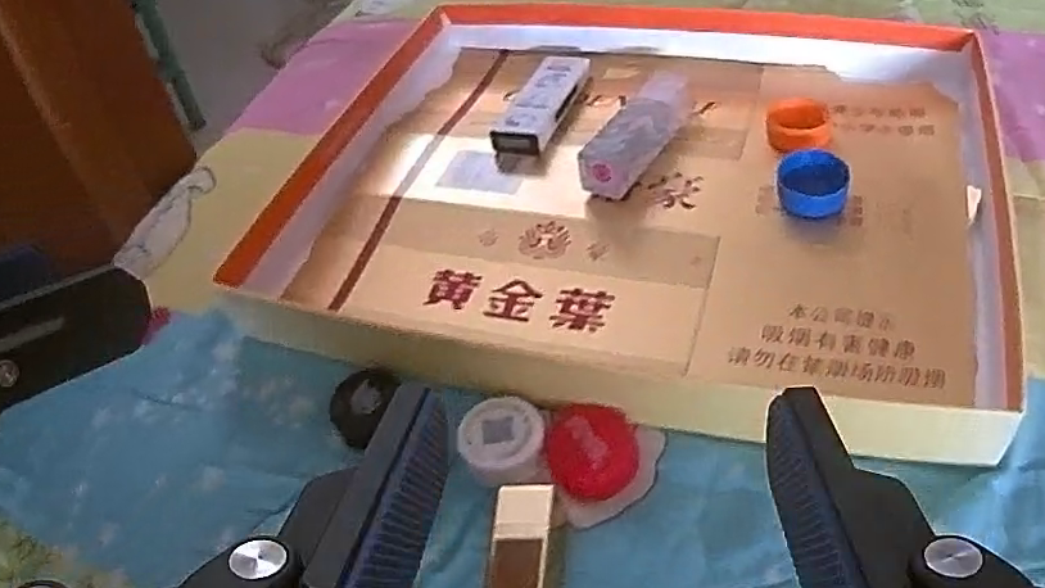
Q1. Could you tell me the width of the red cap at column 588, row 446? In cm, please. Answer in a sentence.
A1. A grasp on the red cap at column 588, row 446 requires a jaw opening of about 3.0 cm.

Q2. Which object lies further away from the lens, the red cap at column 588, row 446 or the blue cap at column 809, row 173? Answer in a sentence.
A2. Comparing the red cap at column 588, row 446 with the blue cap at column 809, row 173, the object at greater depth is the blue cap.

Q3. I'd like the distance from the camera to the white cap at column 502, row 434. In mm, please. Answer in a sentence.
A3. The depth of the white cap at column 502, row 434 is 252 mm.

